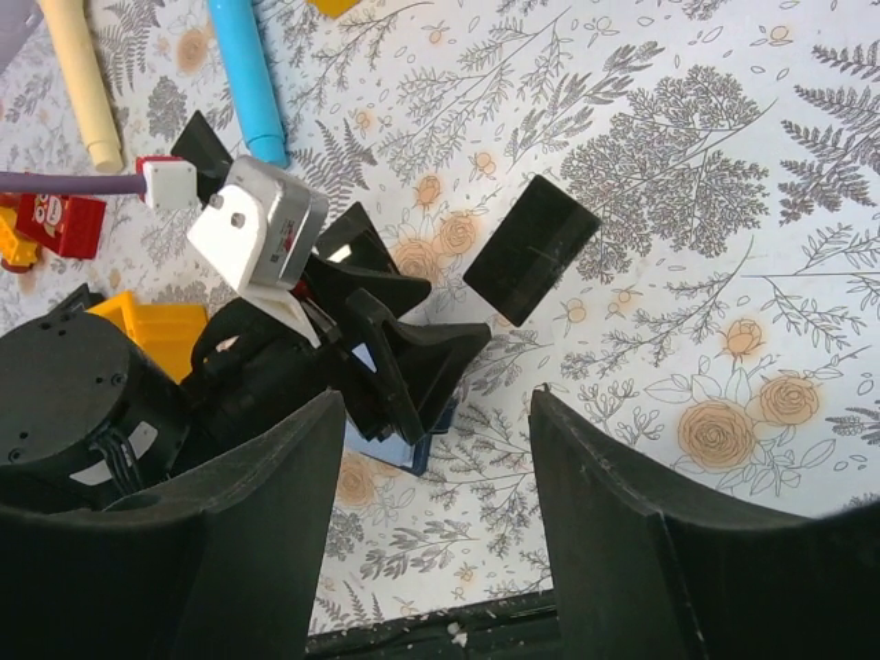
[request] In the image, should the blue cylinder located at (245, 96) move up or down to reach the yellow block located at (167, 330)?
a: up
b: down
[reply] b: down
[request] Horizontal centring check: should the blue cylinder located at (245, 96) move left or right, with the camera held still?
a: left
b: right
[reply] b: right
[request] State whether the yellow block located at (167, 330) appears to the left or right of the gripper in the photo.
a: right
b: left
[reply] b: left
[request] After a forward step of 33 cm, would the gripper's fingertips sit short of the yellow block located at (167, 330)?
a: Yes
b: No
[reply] b: No
